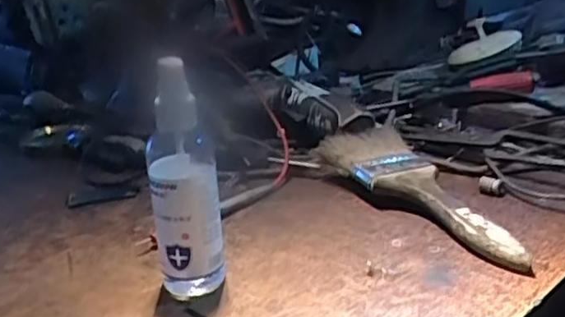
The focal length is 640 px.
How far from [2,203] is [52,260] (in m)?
0.11

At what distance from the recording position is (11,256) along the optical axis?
17.45 inches

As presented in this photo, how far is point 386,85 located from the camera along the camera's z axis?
714 millimetres

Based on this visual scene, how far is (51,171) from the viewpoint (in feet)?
1.90

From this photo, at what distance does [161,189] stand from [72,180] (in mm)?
233

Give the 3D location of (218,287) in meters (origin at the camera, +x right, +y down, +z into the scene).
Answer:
(-0.040, 0.080, 0.394)

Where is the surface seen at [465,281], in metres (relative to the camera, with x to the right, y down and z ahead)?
(0.111, 0.074, 0.385)

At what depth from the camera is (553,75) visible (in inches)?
24.96

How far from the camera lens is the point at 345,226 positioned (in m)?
0.45

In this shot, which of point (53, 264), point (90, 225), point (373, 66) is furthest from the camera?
point (373, 66)

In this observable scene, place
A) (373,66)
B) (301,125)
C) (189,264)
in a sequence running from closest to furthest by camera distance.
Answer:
(189,264)
(301,125)
(373,66)

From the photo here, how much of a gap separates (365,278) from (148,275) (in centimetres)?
13.8

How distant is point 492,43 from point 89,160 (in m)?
0.43

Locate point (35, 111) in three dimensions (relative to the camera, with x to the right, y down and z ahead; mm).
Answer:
(-280, -54, 724)

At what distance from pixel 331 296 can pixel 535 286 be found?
0.12 meters

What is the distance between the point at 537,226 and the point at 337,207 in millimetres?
142

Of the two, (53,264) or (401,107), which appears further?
(401,107)

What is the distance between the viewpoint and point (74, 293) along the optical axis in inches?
15.67

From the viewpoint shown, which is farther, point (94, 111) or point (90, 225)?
point (94, 111)

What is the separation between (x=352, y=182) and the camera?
505 mm

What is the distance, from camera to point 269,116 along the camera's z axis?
576mm

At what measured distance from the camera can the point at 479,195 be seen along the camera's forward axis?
1.599 feet

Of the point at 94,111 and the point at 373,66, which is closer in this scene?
the point at 94,111
